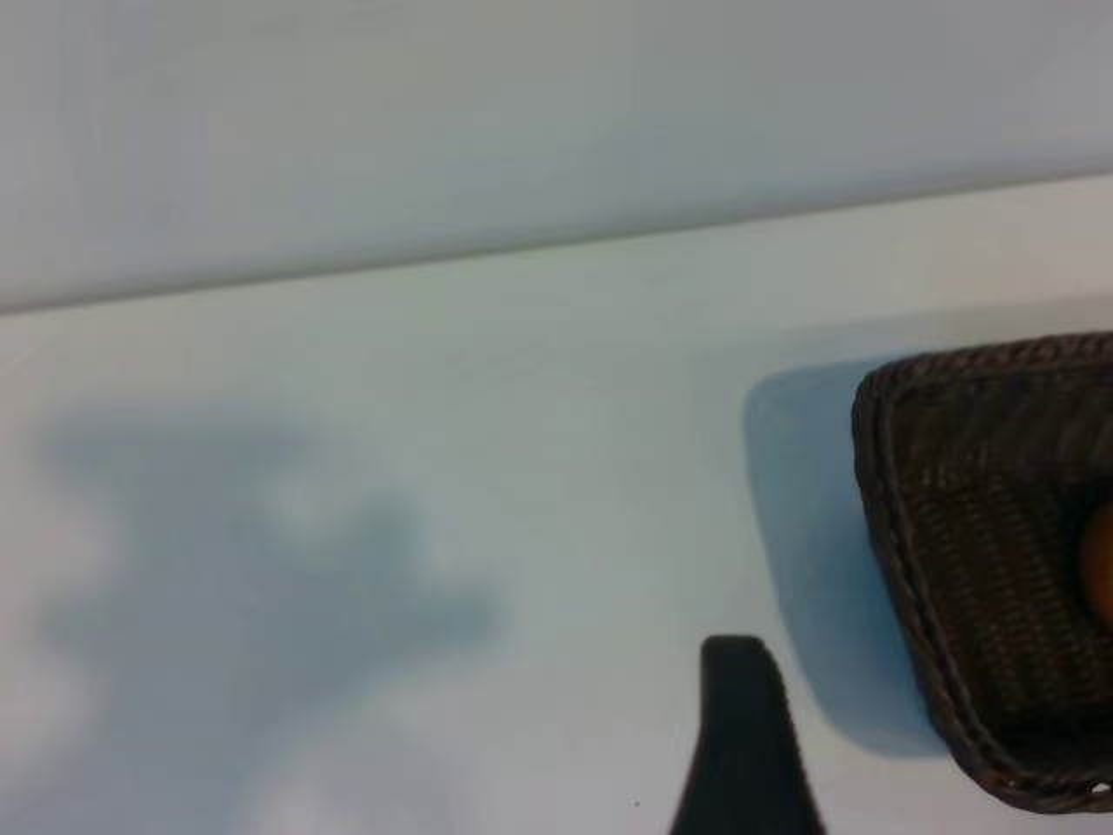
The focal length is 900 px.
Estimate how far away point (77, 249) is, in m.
0.56
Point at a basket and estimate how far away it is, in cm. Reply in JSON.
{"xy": [983, 444], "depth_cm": 50.2}
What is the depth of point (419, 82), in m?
0.50
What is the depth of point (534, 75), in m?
0.51
